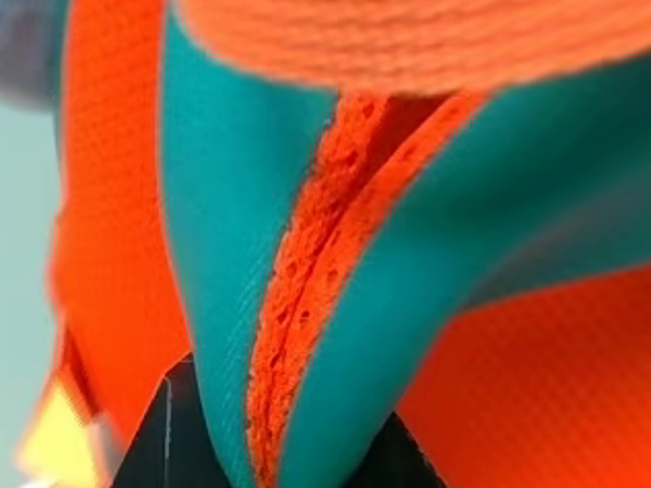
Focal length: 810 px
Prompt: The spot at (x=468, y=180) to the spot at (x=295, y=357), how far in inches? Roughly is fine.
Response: 1 inch

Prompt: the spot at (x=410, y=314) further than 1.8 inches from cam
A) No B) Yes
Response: B)

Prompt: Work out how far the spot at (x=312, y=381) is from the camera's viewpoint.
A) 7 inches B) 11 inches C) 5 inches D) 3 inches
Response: D)

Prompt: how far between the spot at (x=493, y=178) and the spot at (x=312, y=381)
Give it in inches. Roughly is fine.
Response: 1 inch

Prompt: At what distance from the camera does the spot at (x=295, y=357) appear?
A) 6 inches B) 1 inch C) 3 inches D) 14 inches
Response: C)

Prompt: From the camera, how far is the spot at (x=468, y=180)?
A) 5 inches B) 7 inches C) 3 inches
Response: C)

